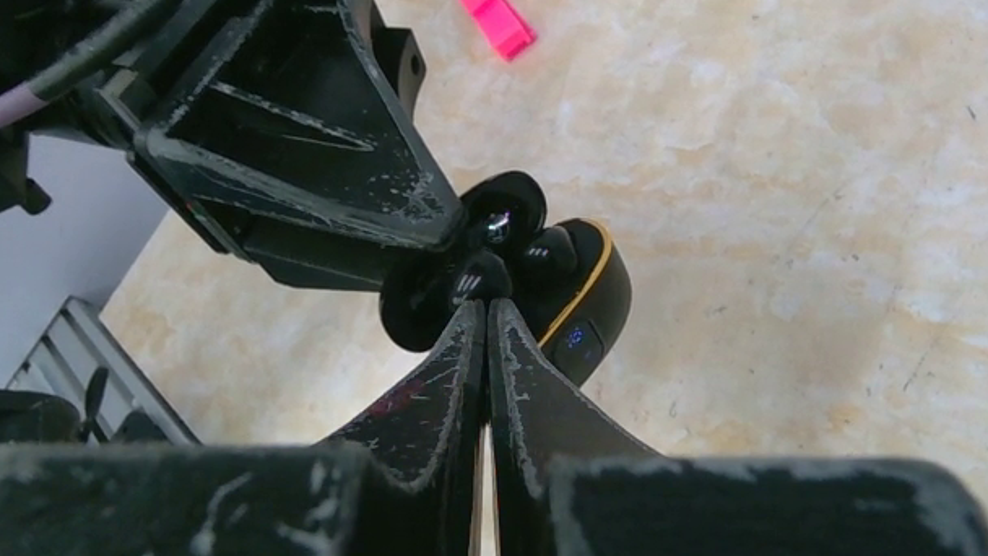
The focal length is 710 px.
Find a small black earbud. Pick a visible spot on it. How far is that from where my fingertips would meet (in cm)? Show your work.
Where the fingertips would meet: at (488, 316), depth ≈ 14.9 cm
Small black earbud: at (548, 256), depth ≈ 16.6 cm
Ahead = object depth - fingertip depth = 16.6 - 14.9 = 1.7 cm
Right of the fingertips ≈ 1.4 cm
Down from the fingertips ≈ -1.2 cm
Straight-line distance = sqrt(ahead^2 + right^2 + down^2) = sqrt(1.7^2 + 1.4^2 + (-1.2)^2) = 2.5 cm
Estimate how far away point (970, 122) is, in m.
0.316
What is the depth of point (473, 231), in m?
0.175
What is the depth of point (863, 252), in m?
0.315
